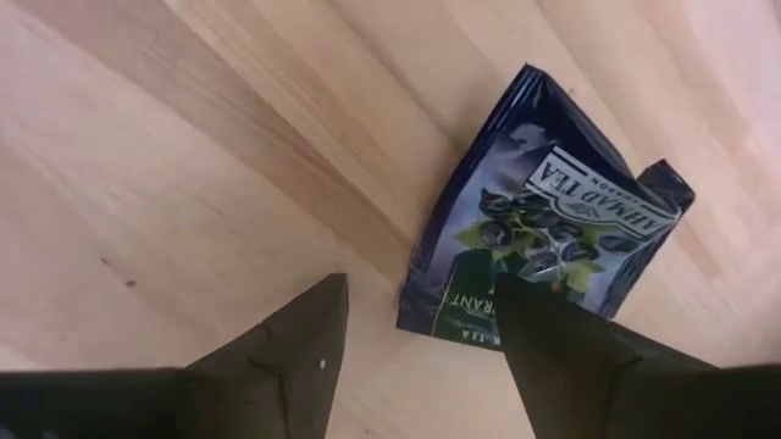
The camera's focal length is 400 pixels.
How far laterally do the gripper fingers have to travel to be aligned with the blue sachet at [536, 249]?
Something like 28 mm right.
